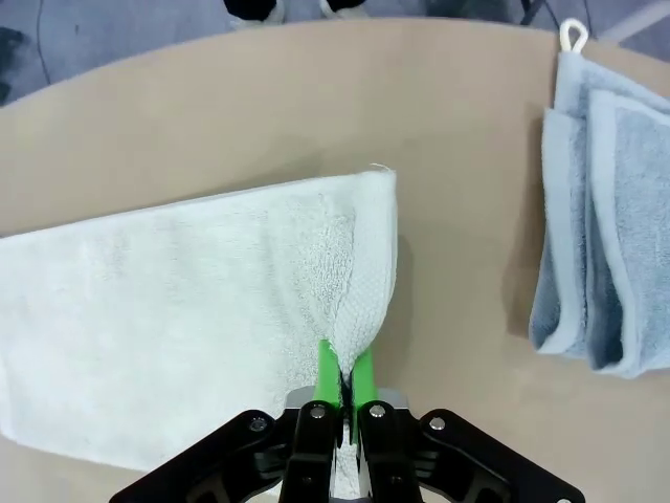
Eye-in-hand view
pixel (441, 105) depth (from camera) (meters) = 0.190
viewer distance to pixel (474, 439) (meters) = 0.093
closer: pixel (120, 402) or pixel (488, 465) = pixel (488, 465)
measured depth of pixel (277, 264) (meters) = 0.196
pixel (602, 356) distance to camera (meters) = 0.178
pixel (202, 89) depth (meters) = 0.192
